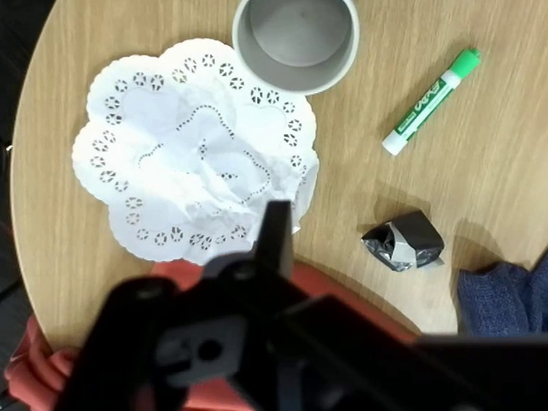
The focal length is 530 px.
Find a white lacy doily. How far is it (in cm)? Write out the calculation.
Pixel: (192, 151)
Edge pixels: (81, 183), (315, 119)
Span in the image = sqrt((315 - 81)^2 + (183 - 119)^2) = 243 px
Real span: about 23.5 cm
Distance = focal length * real span / span in the image = 530 * 23.5 / 243 = 51.3 cm
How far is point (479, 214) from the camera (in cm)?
53.3
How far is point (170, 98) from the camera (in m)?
0.476
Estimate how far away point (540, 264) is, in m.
0.552
